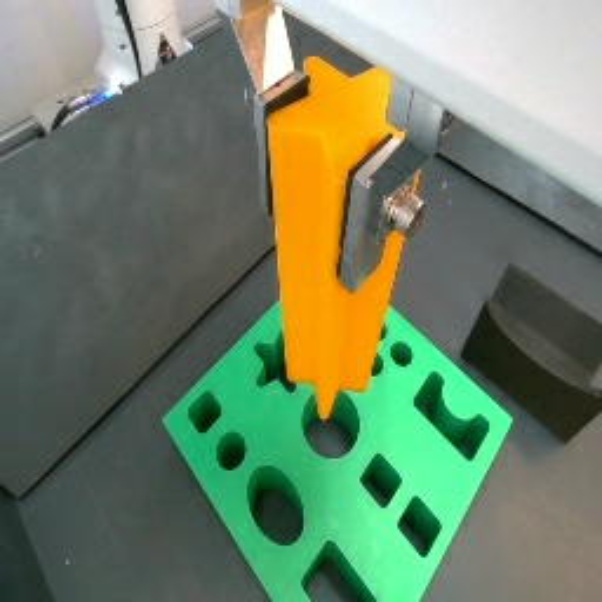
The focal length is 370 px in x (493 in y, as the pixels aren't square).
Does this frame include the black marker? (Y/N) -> N
Can you estimate how far the green block @ [356, 462] is from the point at [440, 382]? Not visible? Then just say missing. -> 106 millimetres
